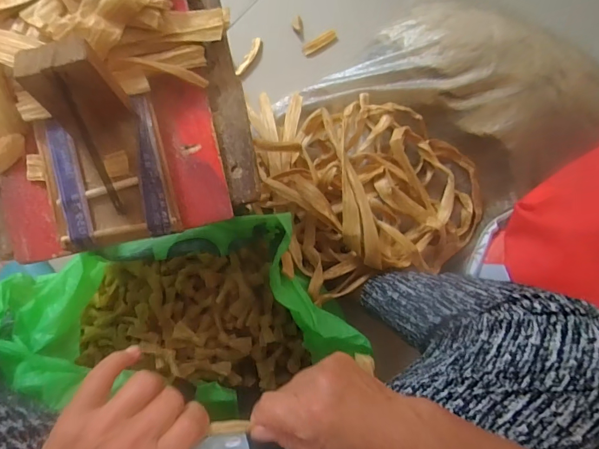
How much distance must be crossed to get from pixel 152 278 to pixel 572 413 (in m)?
0.503

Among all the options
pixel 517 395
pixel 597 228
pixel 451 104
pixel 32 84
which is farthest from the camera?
pixel 451 104

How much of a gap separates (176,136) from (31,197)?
0.121 m

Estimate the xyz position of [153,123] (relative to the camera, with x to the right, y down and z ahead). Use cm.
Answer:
(-11.1, -7.6, 29.3)

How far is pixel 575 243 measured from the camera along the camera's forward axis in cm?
57.5

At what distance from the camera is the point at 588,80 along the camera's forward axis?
2.135 feet

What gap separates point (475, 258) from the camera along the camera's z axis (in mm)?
707

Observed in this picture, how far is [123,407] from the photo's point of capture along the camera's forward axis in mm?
253

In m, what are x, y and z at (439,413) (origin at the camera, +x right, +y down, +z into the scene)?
(0.104, 0.142, 0.304)

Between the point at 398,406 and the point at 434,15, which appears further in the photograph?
the point at 434,15

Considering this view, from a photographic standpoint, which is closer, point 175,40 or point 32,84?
point 32,84

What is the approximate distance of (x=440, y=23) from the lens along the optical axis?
2.162 ft

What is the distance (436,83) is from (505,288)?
35.0cm

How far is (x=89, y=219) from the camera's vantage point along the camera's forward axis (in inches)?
10.99

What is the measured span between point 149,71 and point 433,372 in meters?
0.410

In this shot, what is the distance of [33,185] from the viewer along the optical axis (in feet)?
0.968

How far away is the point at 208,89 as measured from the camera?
33.2 cm

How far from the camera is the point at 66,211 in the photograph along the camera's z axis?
27.7 centimetres

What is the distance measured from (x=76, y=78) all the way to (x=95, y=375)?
0.194 meters

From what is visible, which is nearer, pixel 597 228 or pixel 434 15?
pixel 597 228

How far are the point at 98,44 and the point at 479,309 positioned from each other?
0.450 metres

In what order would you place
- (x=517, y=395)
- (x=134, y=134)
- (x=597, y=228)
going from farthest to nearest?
(x=597, y=228)
(x=517, y=395)
(x=134, y=134)

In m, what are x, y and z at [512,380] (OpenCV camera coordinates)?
(0.202, 0.148, 0.391)
